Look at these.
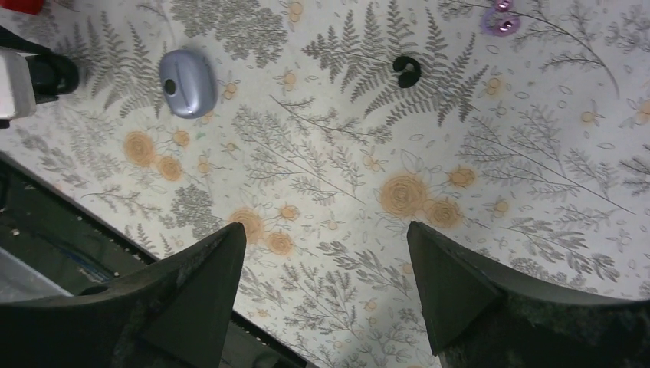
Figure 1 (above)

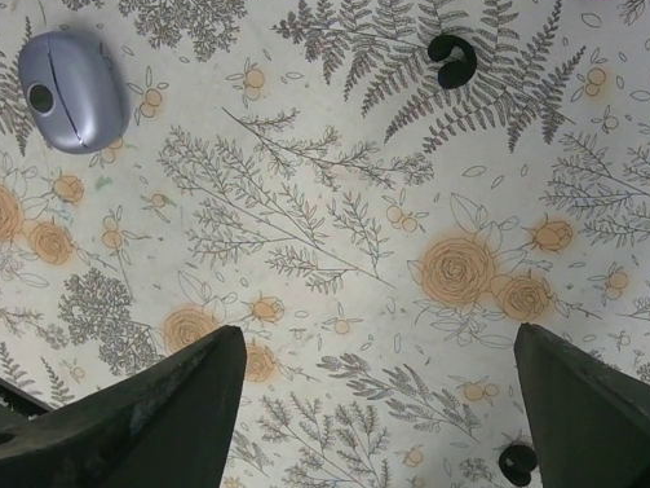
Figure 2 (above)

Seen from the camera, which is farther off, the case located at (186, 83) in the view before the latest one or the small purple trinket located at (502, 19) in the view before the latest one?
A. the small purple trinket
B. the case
B

